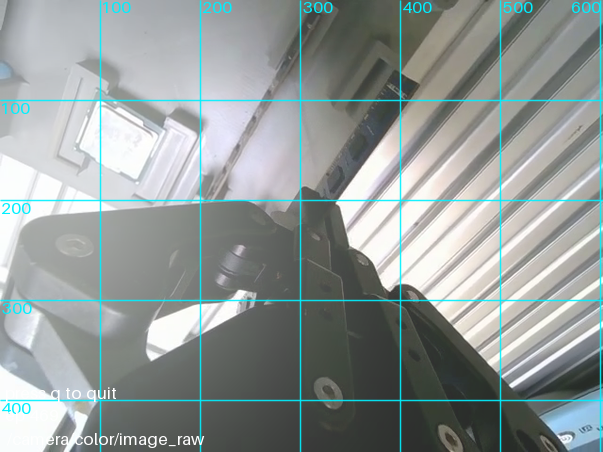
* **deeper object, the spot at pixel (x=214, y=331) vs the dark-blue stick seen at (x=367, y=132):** the dark-blue stick seen at (x=367, y=132)
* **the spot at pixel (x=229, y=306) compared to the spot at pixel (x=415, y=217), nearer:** the spot at pixel (x=415, y=217)
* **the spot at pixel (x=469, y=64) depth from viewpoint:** 0.19m
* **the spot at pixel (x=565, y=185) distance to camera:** 0.23m
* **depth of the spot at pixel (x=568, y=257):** 0.25m
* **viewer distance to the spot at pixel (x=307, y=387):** 0.06m
